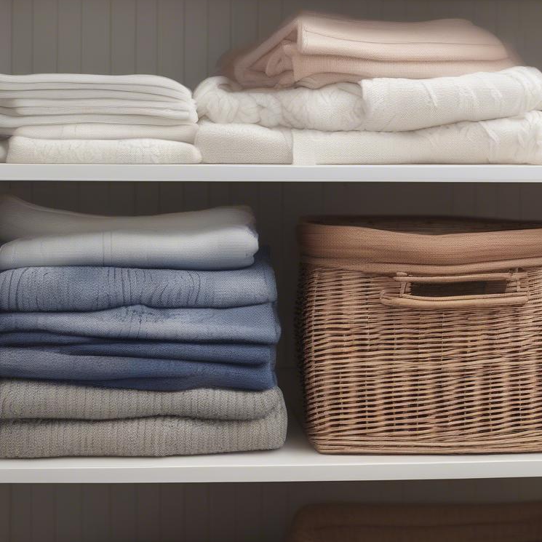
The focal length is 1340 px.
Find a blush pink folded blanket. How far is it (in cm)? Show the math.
Position in the image: (365, 51)
Edge pixels: (222, 60), (513, 53)
Size in the image = sqrt((513 - 222)^2 + (60 - 53)^2) = 291 px
Physical size ≈ 32.1 cm
Distance from the camera = focal length * physical size / size in the image = 1340 * 32.1 / 291 = 147.8 cm
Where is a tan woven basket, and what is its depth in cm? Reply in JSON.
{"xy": [438, 336], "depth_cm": 146.5}
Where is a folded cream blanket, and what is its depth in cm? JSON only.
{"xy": [380, 145], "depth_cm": 146.4}
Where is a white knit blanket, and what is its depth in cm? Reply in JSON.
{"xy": [378, 102], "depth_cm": 143.8}
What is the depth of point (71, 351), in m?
1.417
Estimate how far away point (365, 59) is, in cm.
146.4
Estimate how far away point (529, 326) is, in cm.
147.9
